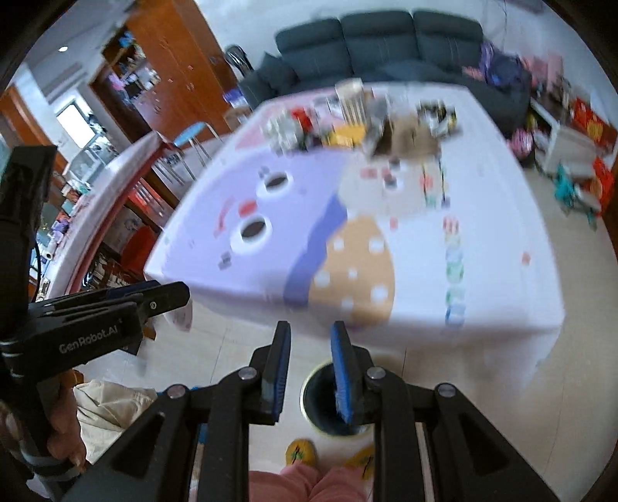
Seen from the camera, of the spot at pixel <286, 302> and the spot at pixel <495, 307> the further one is the spot at pixel <286, 302>.
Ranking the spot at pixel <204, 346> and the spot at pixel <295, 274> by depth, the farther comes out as the spot at pixel <204, 346>.
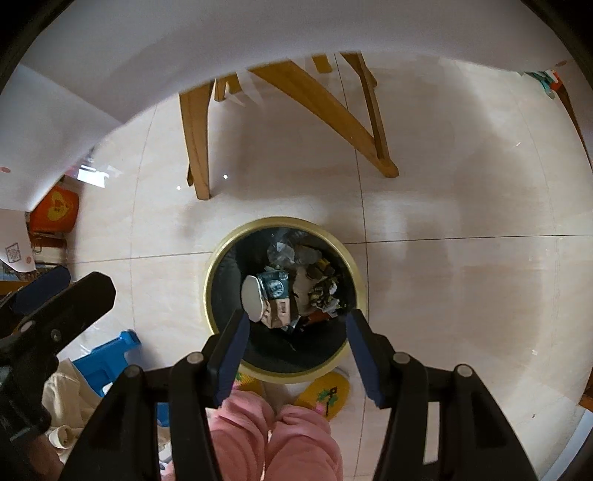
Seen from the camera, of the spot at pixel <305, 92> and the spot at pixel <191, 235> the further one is the spot at pixel <191, 235>.
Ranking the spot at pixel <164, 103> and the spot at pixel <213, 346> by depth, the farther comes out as the spot at pixel <164, 103>.
